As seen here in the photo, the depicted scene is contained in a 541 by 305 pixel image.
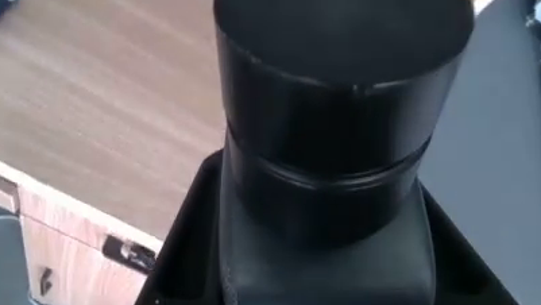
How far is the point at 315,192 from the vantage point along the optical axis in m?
0.065

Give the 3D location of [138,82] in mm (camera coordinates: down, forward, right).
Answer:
(-79, 507, -152)

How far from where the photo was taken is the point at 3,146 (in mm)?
407

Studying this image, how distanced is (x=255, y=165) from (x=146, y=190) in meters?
0.401

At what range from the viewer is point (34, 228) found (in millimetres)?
539

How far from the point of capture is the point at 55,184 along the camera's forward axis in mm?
410

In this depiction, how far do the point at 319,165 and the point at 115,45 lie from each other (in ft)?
1.678

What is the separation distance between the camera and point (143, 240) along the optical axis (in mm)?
431

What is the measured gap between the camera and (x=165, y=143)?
482 millimetres

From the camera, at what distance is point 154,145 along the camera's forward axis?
0.475m

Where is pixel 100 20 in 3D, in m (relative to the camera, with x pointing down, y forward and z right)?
(-0.155, 0.529, -0.202)

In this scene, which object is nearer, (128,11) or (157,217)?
(157,217)

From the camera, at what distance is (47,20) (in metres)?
0.497

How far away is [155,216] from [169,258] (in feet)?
1.191

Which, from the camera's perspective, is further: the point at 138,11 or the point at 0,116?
the point at 138,11

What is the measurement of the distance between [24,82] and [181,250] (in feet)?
1.424

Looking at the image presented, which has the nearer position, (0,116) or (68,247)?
(0,116)

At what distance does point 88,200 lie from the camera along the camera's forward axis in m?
0.415

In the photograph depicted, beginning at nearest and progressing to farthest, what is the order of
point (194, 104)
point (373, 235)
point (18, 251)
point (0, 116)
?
1. point (373, 235)
2. point (0, 116)
3. point (194, 104)
4. point (18, 251)

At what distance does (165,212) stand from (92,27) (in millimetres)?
242

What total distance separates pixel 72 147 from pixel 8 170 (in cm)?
6.0

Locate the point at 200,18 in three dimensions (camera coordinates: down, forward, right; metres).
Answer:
(-0.179, 0.602, -0.095)

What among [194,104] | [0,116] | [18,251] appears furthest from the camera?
[18,251]
